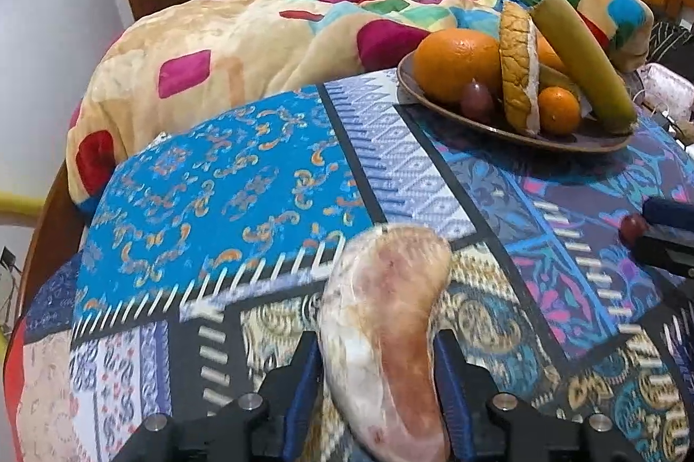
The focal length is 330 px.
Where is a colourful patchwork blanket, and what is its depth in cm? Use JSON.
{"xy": [273, 35], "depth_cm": 39.8}
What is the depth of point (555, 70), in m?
0.192
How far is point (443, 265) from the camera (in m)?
0.128
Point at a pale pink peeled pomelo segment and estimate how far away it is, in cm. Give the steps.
Position in the image: (387, 335)
Endpoints: (320, 347), (429, 349)
Size in pixels = √((429 - 320)² + (349 - 347)²) = 109 px
True size ≈ 3.6 cm
Distance = focal length × true size / size in pixels = 330 × 3.6 / 109 = 10.9 cm
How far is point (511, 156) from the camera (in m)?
0.187
